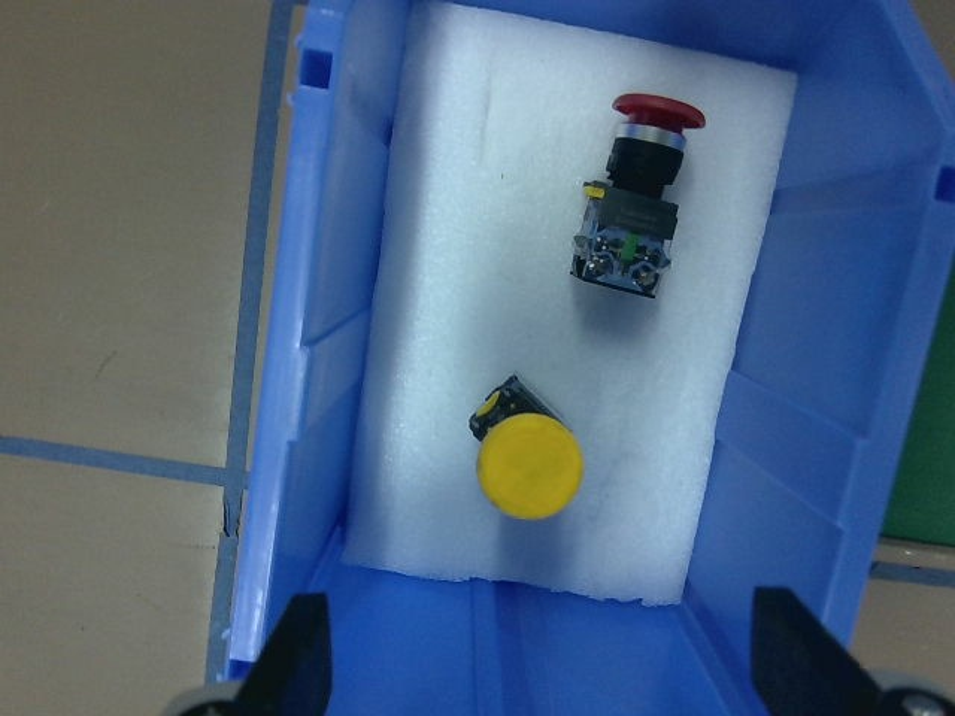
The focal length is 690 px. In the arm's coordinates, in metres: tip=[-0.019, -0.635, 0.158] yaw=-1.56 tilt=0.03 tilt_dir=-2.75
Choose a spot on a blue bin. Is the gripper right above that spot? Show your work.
Blue bin: at (299, 373)
Where the gripper would land: (515, 487)
Error right in the picture ~ -0.067 m
Error up in the picture ~ 0.047 m
Picture right, in the arm's axes = (cos(yaw), sin(yaw)) = (cos(-1.56), sin(-1.56)) = (0.011, -1.000)
Picture up, in the arm's axes = (-sin(yaw), cos(yaw)) = (1.000, 0.011)
Move = error right * picture right + error up * picture up = -0.067 * (0.011, -1.000) + 0.047 * (1.000, 0.011) = (0.046, 0.068) m
Target = tip + move = (-0.019, -0.635) + (0.046, 0.068) = (0.027, -0.567) m
Distance to move = sqrt(0.046**2 + 0.068**2) = 0.082 m
Lined up (within 0.02 m)? 0.082 >= 0.02, so no
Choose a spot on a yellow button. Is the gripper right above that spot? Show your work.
Yellow button: at (528, 469)
Where the gripper would land: (515, 487)
Error right in the picture ~ 0.005 m
Error up in the picture ~ 0.007 m
Picture right, in the arm's axes = (cos(yaw), sin(yaw)) = (cos(-1.56), sin(-1.56)) = (0.011, -1.000)
Picture up, in the arm's axes = (-sin(yaw), cos(yaw)) = (1.000, 0.011)
Move = error right * picture right + error up * picture up = 0.005 * (0.011, -1.000) + 0.007 * (1.000, 0.011) = (0.007, -0.005) m
Target = tip + move = (-0.019, -0.635) + (0.007, -0.005) = (-0.012, -0.640) m
Distance to move = sqrt(0.007**2 + (-0.005)**2) = 0.009 m
Lined up (within 0.02 m)? 0.009 < 0.02, so yes
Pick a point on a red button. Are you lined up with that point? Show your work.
Red button: at (639, 194)
Where the gripper would land: (515, 487)
Error right in the picture ~ 0.054 m
Error up in the picture ~ 0.105 m
Picture right, in the arm's axes = (cos(yaw), sin(yaw)) = (cos(-1.56), sin(-1.56)) = (0.011, -1.000)
Picture up, in the arm's axes = (-sin(yaw), cos(yaw)) = (1.000, 0.011)
Move = error right * picture right + error up * picture up = 0.054 * (0.011, -1.000) + 0.105 * (1.000, 0.011) = (0.106, -0.053) m
Target = tip + move = (-0.019, -0.635) + (0.106, -0.053) = (0.087, -0.688) m
Distance to move = sqrt(0.106**2 + (-0.053)**2) = 0.119 m
Lined up (within 0.02 m)? 0.119 >= 0.02, so no
